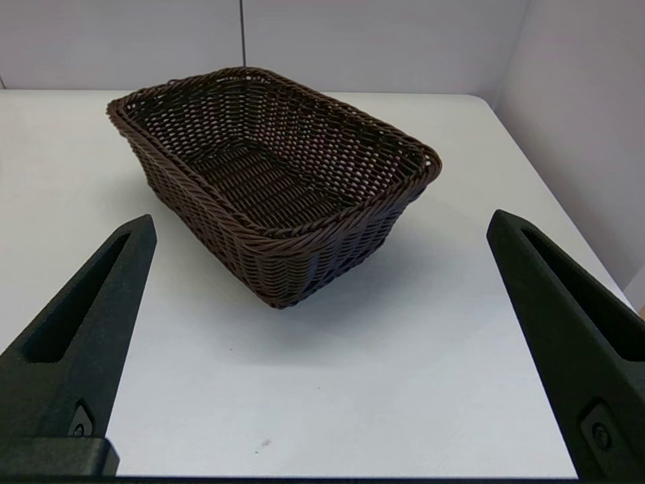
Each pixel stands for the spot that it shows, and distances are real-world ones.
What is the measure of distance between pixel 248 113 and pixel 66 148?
236 millimetres

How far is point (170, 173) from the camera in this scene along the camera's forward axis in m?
0.316

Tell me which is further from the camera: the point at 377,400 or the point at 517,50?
the point at 517,50

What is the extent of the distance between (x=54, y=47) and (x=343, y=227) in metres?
0.597

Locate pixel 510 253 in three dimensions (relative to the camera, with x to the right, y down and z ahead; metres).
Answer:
(0.046, 0.003, 0.113)

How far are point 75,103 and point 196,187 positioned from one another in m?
0.448

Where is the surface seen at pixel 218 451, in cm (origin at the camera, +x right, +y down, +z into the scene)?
(-6.2, 12.5, 25.2)

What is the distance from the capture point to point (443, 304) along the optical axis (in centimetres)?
35.1

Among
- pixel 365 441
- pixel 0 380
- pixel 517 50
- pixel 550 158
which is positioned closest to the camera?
pixel 0 380

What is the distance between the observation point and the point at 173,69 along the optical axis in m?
0.638

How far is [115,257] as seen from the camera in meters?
0.097

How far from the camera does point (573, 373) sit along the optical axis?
0.088 m

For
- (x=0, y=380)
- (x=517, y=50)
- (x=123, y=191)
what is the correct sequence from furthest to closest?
(x=517, y=50), (x=123, y=191), (x=0, y=380)

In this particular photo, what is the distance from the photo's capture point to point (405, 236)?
0.413 metres

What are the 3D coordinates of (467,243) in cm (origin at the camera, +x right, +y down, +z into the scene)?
(13.0, 0.1, 41.0)

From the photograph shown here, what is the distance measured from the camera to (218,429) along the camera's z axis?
262mm

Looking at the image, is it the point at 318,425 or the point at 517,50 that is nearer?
the point at 318,425

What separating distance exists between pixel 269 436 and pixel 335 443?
1.59 inches

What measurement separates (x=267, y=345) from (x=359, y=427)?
0.085 metres

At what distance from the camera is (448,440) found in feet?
0.877

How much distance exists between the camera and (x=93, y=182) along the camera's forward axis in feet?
1.508

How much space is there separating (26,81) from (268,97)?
0.454 metres

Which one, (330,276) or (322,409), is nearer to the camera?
(322,409)
